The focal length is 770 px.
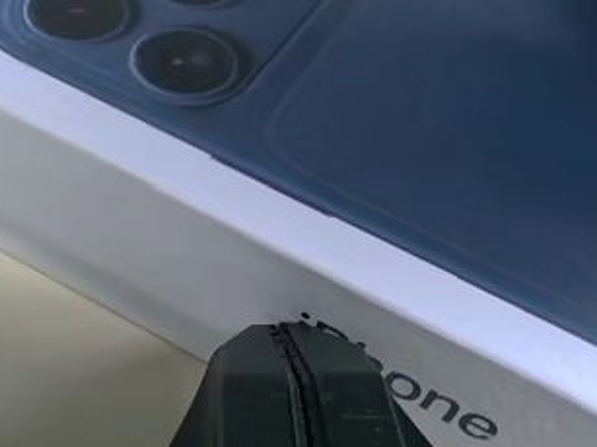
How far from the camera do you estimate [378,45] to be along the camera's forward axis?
116 millimetres

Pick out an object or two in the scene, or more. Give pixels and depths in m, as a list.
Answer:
- white box (172, 251): 0.098 m

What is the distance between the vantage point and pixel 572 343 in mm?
87

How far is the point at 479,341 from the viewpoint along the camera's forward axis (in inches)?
3.33

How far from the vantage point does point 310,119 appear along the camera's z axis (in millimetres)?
102

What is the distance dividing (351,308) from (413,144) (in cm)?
2.6

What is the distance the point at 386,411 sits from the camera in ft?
0.242

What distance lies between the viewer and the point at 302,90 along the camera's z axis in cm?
10.6

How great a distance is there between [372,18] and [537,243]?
45 mm

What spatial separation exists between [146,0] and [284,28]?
0.020 metres

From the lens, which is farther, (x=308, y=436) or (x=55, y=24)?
(x=55, y=24)

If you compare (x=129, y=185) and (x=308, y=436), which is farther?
(x=129, y=185)

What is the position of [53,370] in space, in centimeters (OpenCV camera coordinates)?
(-3.8, 2.3, 11.4)

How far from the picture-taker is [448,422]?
0.096 meters

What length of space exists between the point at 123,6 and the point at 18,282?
48mm

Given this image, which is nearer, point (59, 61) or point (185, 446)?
point (185, 446)

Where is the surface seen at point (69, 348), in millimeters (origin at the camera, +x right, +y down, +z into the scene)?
(-36, 20, 117)

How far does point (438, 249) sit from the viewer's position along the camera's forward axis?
0.303 feet
